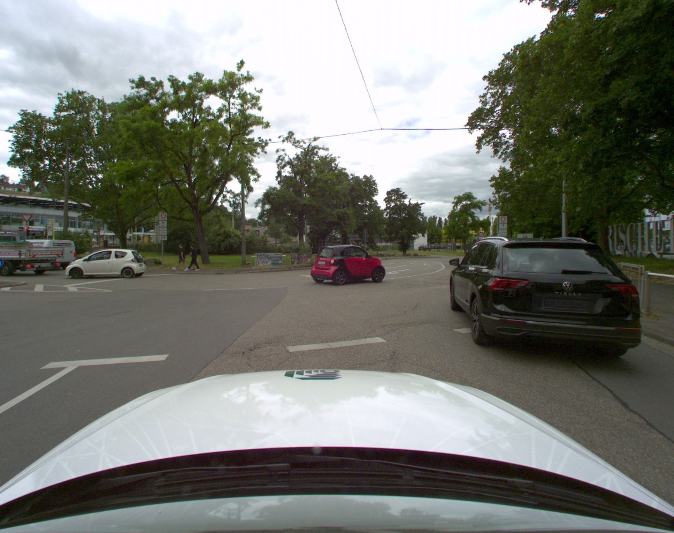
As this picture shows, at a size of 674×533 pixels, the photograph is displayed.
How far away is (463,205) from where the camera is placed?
7198 centimetres

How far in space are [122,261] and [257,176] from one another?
10.0 meters

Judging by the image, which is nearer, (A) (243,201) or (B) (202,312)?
(B) (202,312)

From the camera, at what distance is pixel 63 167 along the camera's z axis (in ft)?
117

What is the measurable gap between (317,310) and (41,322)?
5.65m

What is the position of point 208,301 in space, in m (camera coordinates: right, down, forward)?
(-3.48, 0.94, 8.96)

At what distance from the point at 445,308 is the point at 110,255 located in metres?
15.5

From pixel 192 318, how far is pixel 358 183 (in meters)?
44.0

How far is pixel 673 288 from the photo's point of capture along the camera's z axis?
11864 millimetres

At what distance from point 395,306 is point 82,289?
35.3ft

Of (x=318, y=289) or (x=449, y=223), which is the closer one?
(x=318, y=289)

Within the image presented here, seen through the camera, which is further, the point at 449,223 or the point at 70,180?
the point at 449,223

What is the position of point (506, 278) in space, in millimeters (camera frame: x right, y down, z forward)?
(2194, 143, 4671)

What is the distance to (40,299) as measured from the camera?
897 centimetres

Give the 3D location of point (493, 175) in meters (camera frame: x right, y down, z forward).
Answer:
(15.33, -8.95, 34.30)

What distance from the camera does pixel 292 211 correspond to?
29388mm

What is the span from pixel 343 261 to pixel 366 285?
4.03 ft

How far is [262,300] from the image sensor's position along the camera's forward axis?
9157mm

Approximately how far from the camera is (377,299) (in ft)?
30.9

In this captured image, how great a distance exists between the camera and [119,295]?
1003 cm

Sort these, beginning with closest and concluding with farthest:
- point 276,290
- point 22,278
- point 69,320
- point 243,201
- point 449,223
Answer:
1. point 69,320
2. point 276,290
3. point 22,278
4. point 243,201
5. point 449,223

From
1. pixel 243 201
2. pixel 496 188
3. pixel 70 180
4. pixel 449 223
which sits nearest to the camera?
pixel 243 201

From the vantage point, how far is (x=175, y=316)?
23.0 ft
